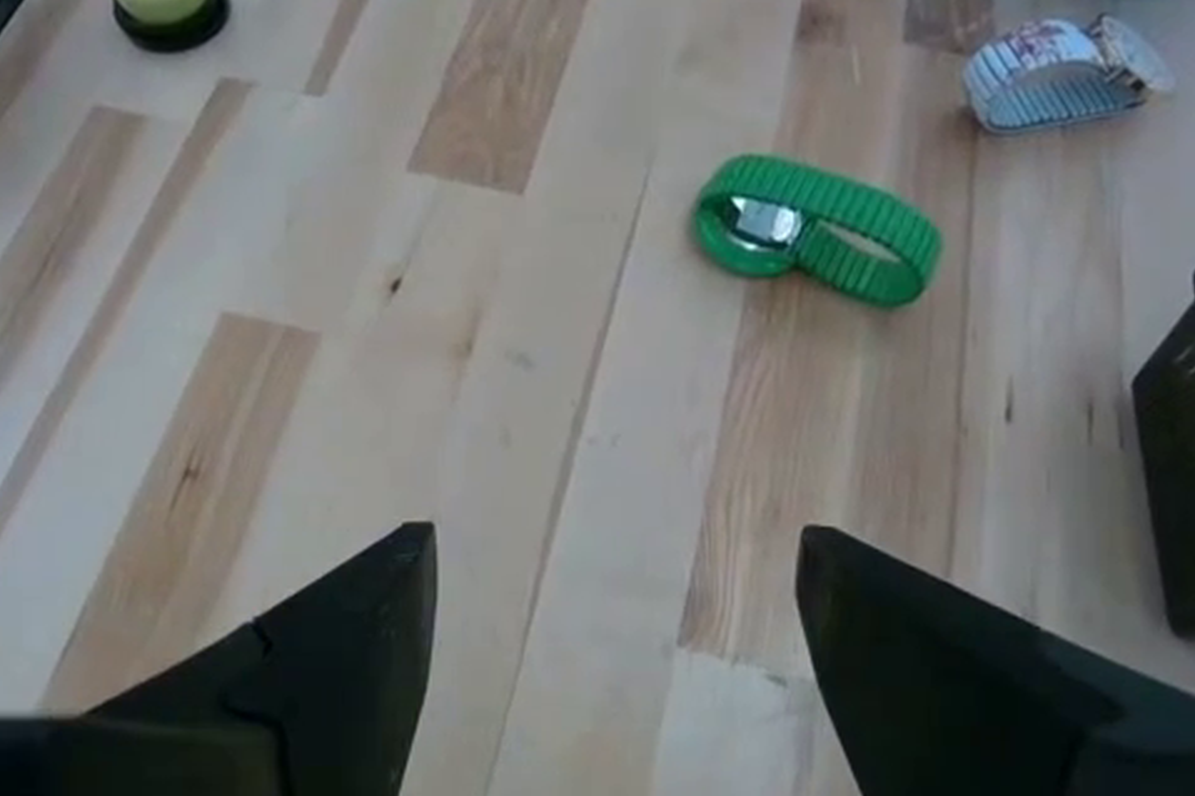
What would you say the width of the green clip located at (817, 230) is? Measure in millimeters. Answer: It's about 36 mm across.
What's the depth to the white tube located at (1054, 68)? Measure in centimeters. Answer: 28.5 cm.
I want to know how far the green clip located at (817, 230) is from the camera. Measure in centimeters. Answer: It's 28.5 cm away.
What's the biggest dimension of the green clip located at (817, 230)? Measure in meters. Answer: close to 0.082 m
